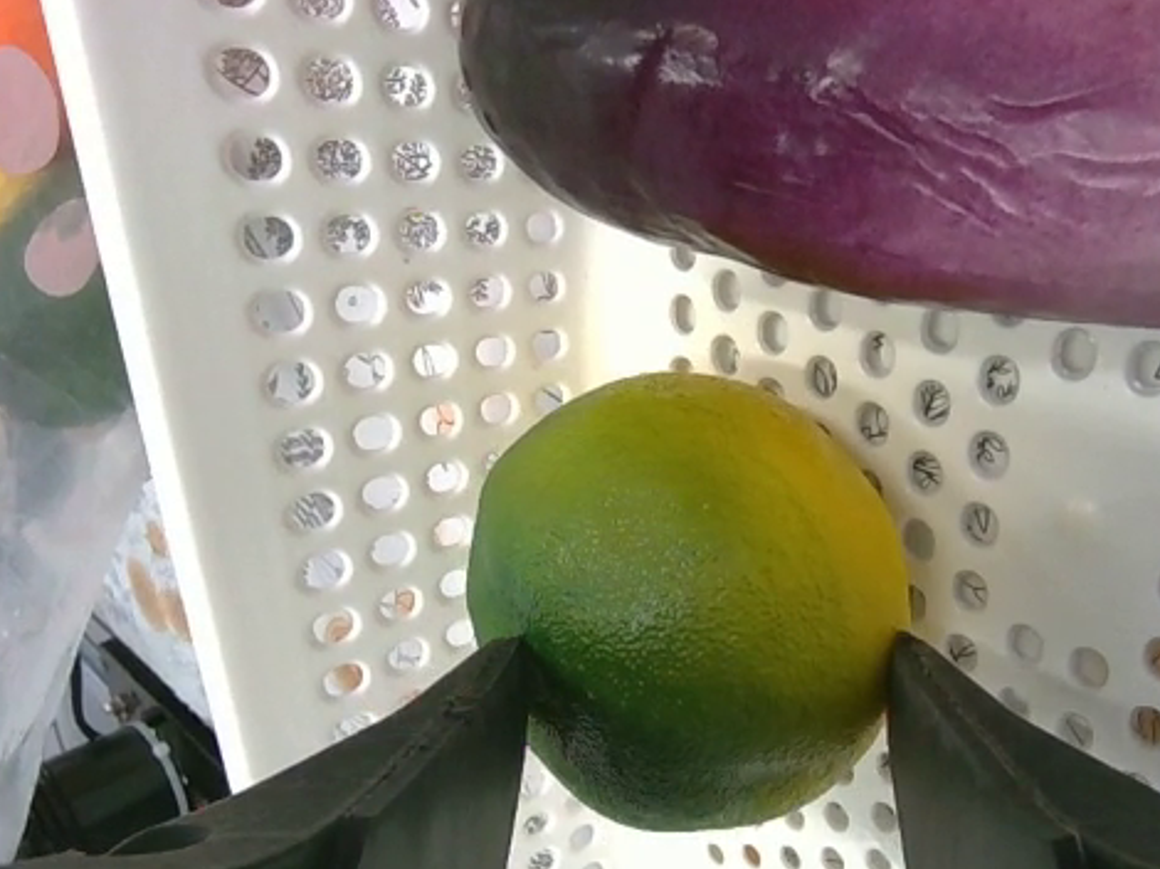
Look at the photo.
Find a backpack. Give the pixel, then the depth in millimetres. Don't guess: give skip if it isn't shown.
skip
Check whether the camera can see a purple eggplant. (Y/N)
Y
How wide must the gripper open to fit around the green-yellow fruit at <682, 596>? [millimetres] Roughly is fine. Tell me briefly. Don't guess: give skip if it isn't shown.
My estimate is 58mm.
